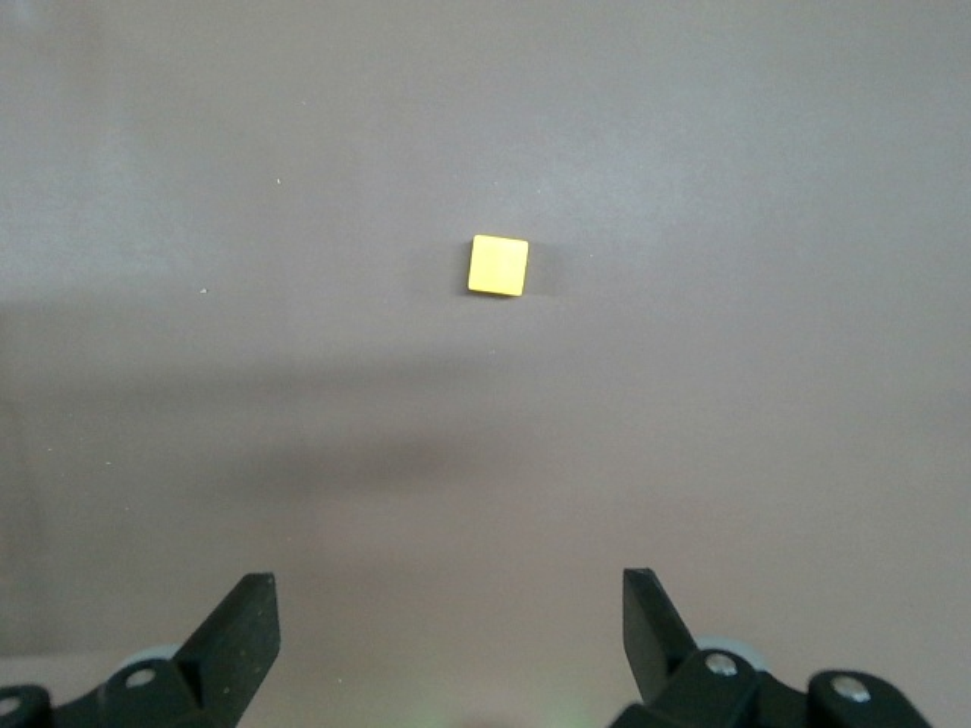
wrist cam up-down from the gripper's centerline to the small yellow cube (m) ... 0.102 up
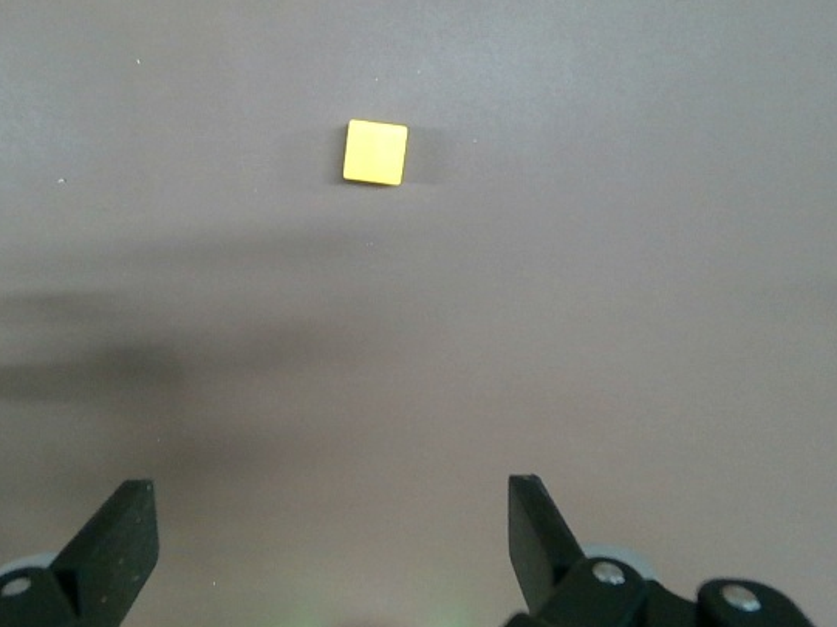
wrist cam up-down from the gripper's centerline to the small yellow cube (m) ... 0.126 up
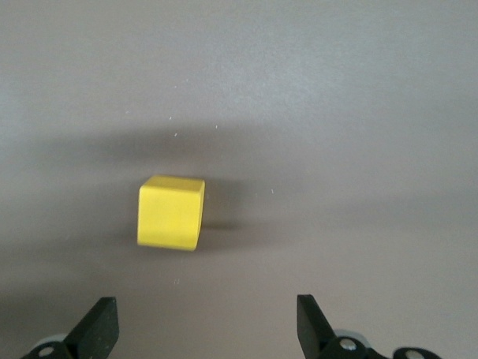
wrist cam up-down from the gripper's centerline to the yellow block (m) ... 0.030 up
